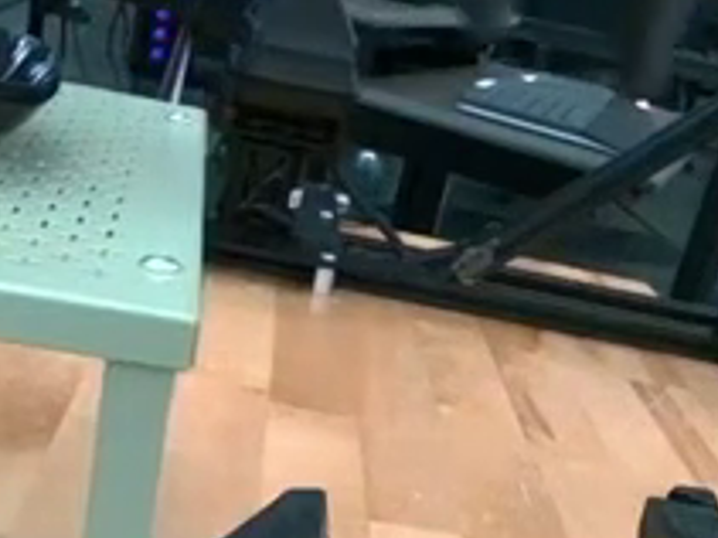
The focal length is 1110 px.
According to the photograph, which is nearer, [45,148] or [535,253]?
[45,148]

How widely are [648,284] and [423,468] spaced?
1.289 feet

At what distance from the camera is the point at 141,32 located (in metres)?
1.273

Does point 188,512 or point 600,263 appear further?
point 600,263

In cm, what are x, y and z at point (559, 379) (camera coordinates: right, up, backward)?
(12.6, -7.0, -68.8)

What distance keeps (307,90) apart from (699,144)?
0.287 meters

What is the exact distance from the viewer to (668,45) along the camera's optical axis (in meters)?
0.338

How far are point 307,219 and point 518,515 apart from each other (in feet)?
1.050

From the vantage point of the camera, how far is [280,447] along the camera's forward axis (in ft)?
1.670

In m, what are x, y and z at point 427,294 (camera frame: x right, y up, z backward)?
(0.048, -0.019, -0.775)

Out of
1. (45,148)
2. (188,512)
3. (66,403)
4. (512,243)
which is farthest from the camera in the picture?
(512,243)

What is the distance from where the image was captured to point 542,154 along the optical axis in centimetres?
109.2

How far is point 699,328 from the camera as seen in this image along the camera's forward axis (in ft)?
2.684

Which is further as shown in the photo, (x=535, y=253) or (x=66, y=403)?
(x=535, y=253)

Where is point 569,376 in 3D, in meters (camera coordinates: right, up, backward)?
(0.134, -0.069, -0.699)

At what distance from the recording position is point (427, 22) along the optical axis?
1334 millimetres

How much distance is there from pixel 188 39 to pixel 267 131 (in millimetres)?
510

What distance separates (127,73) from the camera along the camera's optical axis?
1.299 metres

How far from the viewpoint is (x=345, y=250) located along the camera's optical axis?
0.765 m

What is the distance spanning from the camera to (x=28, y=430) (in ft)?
1.543

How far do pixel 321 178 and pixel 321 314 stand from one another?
10.5cm

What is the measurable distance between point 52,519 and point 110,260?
0.597 feet

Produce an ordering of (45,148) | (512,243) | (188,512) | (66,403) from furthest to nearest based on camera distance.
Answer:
(512,243) → (66,403) → (188,512) → (45,148)
